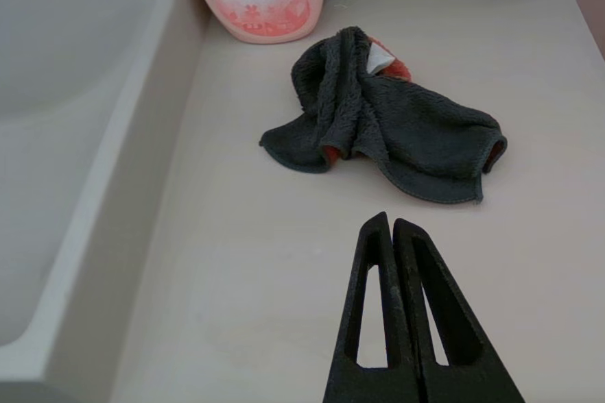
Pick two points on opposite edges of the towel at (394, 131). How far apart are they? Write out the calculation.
Actual span ≈ 16.5 cm
Edge pixels: (292, 83), (484, 174)
Span in the image = √((484 − 292)² + (174 − 83)²) = 212 px
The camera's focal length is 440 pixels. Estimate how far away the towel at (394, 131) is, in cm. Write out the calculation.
Depth = focal length × actual span / span in the image = 440 × 16.5 / 212 = 34.2 cm
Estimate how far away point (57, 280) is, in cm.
23.4
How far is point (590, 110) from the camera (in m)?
0.37
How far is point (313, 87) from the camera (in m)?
0.34
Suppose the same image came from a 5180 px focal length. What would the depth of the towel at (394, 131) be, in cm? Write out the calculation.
Depth = focal length × actual span / span in the image = 5180 × 16.5 / 212 = 403.2 cm
